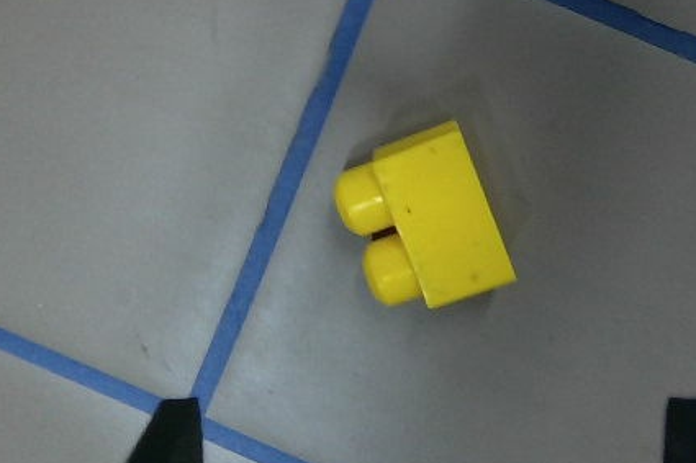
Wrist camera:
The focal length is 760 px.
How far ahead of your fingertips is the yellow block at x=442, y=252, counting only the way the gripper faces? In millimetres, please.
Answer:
136 millimetres
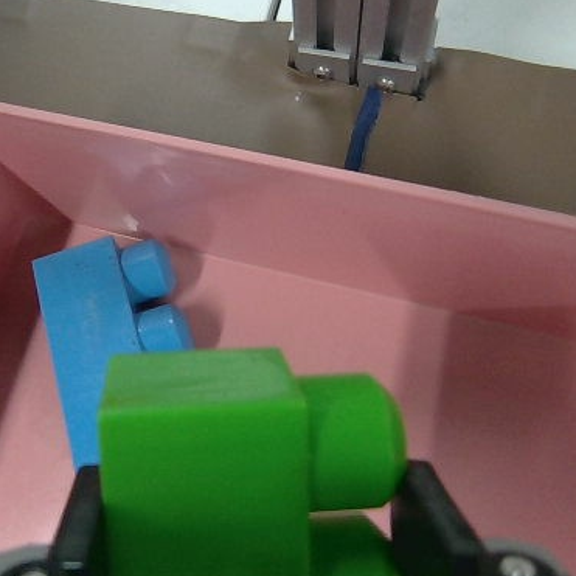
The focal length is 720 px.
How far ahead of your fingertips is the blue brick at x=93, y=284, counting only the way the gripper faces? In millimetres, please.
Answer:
155 millimetres
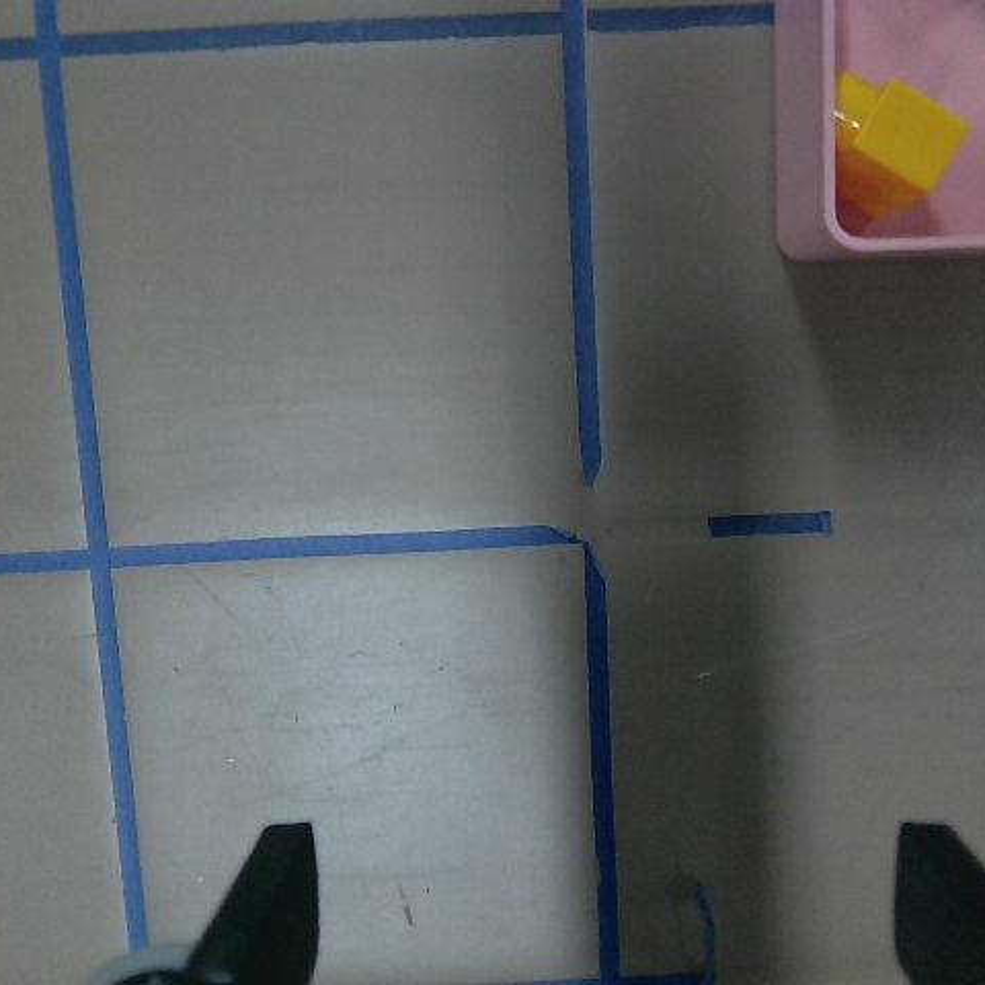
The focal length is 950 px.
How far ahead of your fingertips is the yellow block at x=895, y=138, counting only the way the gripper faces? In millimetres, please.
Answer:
240 millimetres
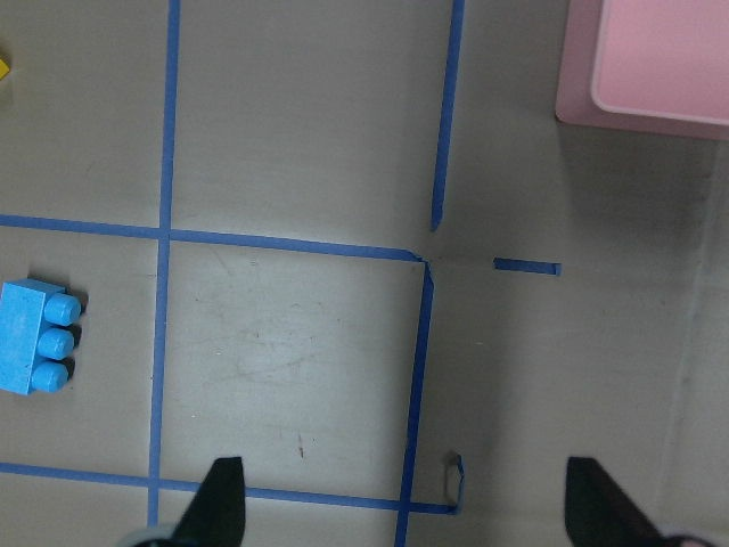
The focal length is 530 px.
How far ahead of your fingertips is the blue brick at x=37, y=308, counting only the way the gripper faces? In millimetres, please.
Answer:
290 millimetres
